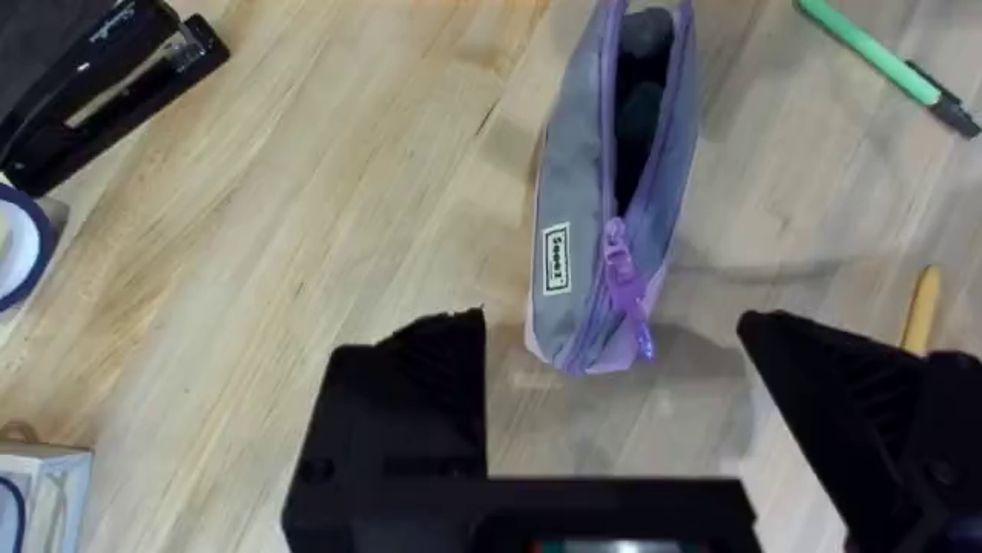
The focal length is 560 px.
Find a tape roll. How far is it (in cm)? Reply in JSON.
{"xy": [32, 225], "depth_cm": 38.9}
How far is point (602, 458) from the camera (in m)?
0.35
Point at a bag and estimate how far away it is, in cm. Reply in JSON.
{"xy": [602, 315], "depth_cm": 28.5}
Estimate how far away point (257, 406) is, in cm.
37.4
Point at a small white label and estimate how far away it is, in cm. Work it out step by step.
Pixel: (557, 284)
Endpoints: (556, 225), (556, 294)
Size in the image = 294 - 225 = 69 px
True size ≈ 3.9 cm
Depth = focal length * true size / size in the image = 560 * 3.9 / 69 = 31.7 cm
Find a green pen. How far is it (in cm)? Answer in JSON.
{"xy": [906, 74], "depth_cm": 36.2}
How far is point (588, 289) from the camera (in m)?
0.29
